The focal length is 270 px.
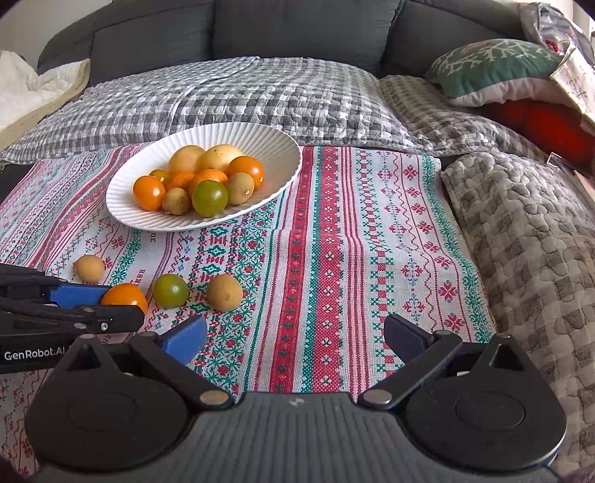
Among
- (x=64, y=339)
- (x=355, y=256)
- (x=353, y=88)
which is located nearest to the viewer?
(x=64, y=339)

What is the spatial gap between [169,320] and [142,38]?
1.074 meters

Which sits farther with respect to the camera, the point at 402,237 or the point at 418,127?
the point at 418,127

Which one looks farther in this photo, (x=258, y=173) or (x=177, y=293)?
(x=258, y=173)

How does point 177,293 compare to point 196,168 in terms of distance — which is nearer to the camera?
point 177,293

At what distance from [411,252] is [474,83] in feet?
1.154

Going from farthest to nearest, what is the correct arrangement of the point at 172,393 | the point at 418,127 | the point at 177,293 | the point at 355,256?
the point at 418,127 > the point at 355,256 > the point at 177,293 > the point at 172,393

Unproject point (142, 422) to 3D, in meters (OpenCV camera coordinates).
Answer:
(-0.031, 0.035, 0.042)

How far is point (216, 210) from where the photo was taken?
0.212 meters

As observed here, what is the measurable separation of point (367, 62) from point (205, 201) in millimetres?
747

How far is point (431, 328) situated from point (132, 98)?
582 millimetres

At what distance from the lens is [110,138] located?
0.377 metres

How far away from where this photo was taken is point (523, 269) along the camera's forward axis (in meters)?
0.181

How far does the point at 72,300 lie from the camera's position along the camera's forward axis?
145 millimetres

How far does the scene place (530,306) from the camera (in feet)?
0.531

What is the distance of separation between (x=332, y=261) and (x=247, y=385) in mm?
116

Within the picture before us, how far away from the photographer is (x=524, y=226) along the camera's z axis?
0.194 meters

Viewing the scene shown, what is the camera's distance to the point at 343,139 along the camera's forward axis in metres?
0.337

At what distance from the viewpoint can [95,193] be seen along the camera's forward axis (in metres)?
0.300

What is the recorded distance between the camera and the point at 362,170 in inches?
12.21

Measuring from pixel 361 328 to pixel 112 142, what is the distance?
1.592 ft

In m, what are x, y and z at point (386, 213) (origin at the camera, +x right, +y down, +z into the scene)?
(0.092, -0.039, 0.268)

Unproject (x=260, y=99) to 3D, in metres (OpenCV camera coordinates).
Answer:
(-0.051, -0.230, 0.370)
